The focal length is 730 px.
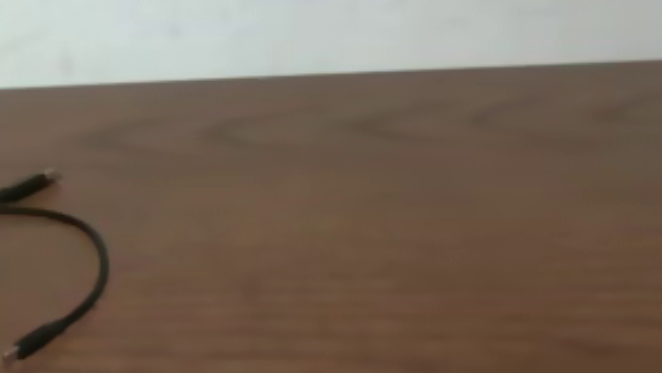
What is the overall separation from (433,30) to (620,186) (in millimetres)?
216

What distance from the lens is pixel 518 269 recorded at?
0.412 meters

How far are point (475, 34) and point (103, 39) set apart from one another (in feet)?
1.039

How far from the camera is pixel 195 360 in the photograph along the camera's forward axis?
1.095ft

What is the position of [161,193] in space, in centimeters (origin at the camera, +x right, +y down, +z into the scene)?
(-10.9, 0.4, 45.7)

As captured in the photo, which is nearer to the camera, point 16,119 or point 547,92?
point 16,119

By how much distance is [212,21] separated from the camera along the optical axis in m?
0.586

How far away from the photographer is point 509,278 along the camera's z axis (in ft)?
1.331

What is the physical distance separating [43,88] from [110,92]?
5.6 centimetres

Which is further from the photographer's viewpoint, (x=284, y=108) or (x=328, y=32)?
(x=328, y=32)

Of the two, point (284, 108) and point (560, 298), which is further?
point (284, 108)

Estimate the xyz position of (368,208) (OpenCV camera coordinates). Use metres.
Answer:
(0.022, 0.014, 0.457)

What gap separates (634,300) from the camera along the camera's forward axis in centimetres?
39.6

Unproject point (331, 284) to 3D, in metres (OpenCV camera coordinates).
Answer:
(-0.001, 0.052, 0.389)

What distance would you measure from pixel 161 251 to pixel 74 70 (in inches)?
9.81

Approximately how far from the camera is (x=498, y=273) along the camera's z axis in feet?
1.341

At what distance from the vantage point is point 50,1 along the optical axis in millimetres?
549

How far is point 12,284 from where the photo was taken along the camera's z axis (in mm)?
369

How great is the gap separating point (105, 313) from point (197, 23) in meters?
0.301

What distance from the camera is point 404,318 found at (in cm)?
37.0

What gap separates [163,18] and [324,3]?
0.433 ft

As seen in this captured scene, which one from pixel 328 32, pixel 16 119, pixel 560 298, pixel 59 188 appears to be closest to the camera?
pixel 560 298

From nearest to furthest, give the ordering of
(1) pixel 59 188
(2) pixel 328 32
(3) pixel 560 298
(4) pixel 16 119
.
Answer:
(3) pixel 560 298 < (1) pixel 59 188 < (4) pixel 16 119 < (2) pixel 328 32
